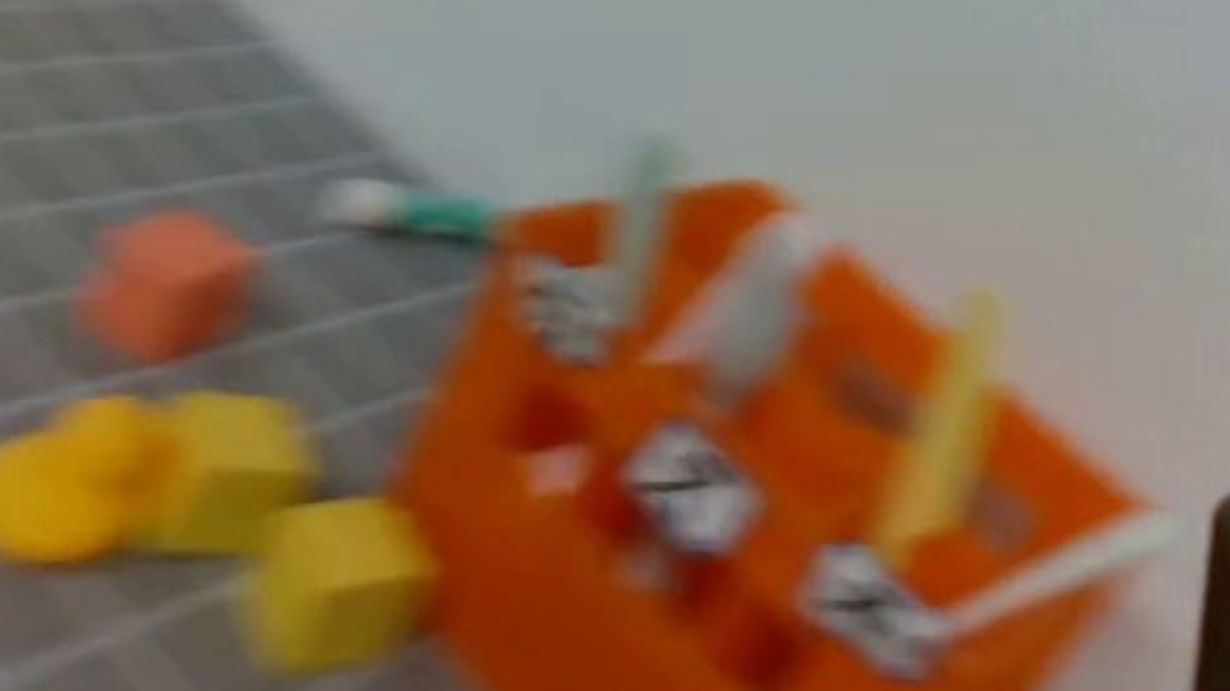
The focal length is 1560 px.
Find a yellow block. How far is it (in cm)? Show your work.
Position in the image: (336, 589)
Edges: (328, 501), (346, 662)
Size in pixels = sqrt((346 - 328)^2 + (662 - 501)^2) = 162 px
Real size ≈ 4.8 cm
Distance = focal length * real size / size in pixels = 1560 * 4.8 / 162 = 46.2 cm
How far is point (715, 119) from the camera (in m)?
0.66
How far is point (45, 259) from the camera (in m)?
0.56
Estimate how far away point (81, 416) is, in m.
0.46
